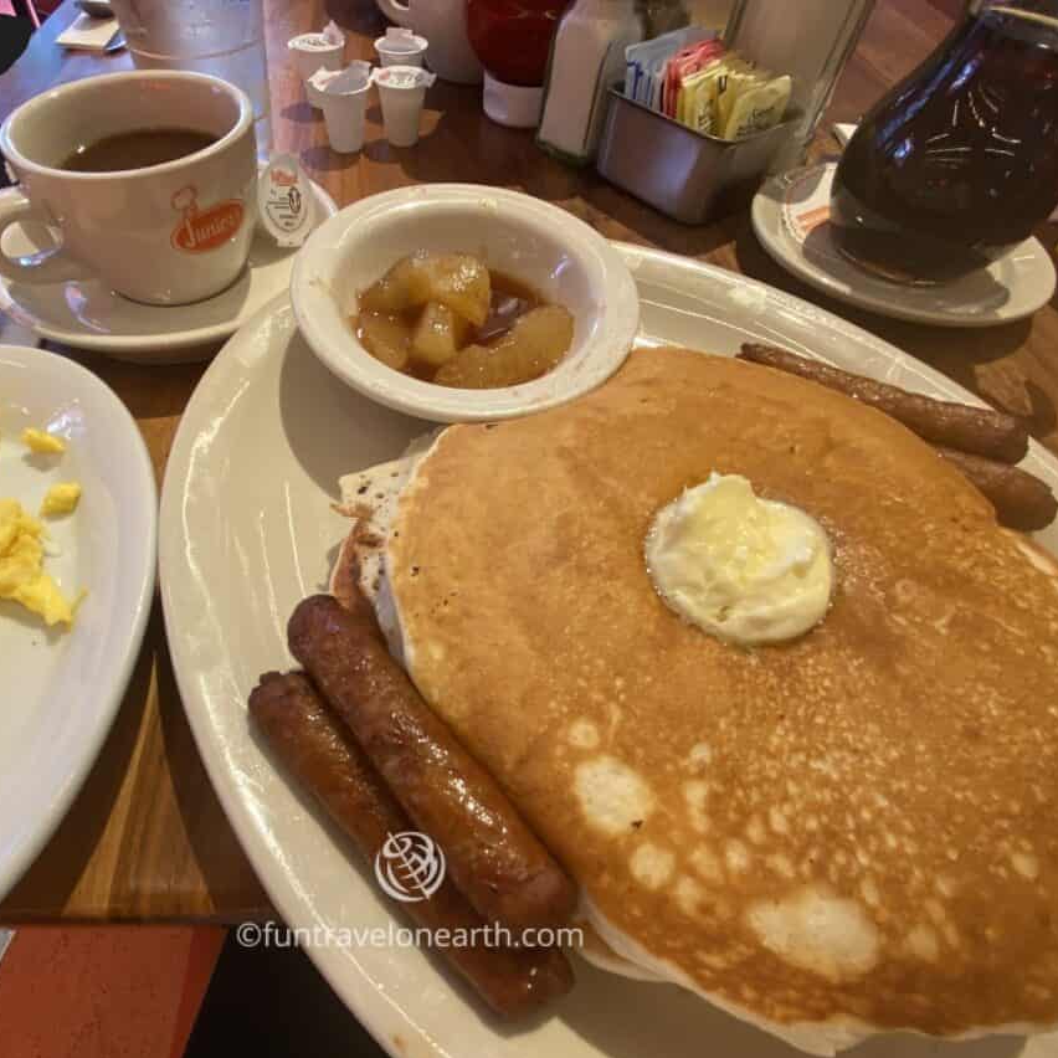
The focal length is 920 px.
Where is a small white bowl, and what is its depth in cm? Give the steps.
Position in the image: (502, 248)
Opposite edges: (293, 276), (640, 306)
Size in the image = sqrt((640 - 293)^2 + (306 - 276)^2) = 348 px
True size ≈ 13.1 cm
Depth = focal length * true size / size in the image = 920 * 13.1 / 348 = 34.6 cm
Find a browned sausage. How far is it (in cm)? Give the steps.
Position in the image: (384, 818)
Opposite edges: (260, 681), (537, 1006)
Size in the image = sqrt((537 - 260)^2 + (1006 - 681)^2) = 427 px
True size ≈ 11.0 cm
Depth = focal length * true size / size in the image = 920 * 11.0 / 427 = 23.7 cm
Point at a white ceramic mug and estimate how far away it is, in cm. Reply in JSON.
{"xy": [135, 204], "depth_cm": 32.4}
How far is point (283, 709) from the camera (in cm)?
24.6
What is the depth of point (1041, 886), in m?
0.219
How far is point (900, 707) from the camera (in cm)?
23.8
